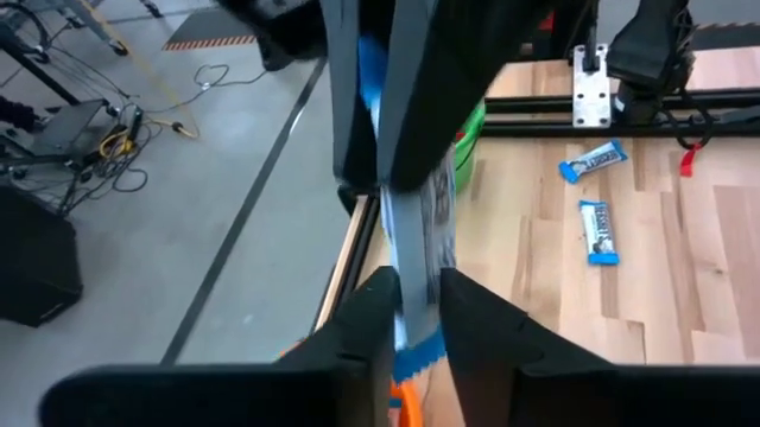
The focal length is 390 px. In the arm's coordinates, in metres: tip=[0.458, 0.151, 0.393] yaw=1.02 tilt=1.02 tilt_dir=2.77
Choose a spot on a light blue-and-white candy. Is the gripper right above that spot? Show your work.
Light blue-and-white candy: at (418, 225)
Spot straight below the gripper: (419, 284)
Offset right in the picture ≈ 0.005 m
Offset up in the picture ≈ 0.005 m
Picture right, in the arm's axes = (cos(yaw), sin(yaw)) = (cos(1.02), sin(1.02)) = (0.523, 0.852)
Picture up, in the arm's axes = (-sin(yaw), cos(yaw)) = (-0.852, 0.523)
Move = offset right × picture right + offset up × picture up = 0.005 × (0.523, 0.852) + 0.005 × (-0.852, 0.523) = (-0.002, 0.007) m
Goal = tip + move = (0.458, 0.151) + (-0.002, 0.007) = (0.456, 0.158) m
Length of the move = √((-0.002)² + 0.007²) = 0.007 m
Lined up (within 0.02 m)? 0.007 < 0.02, so yes
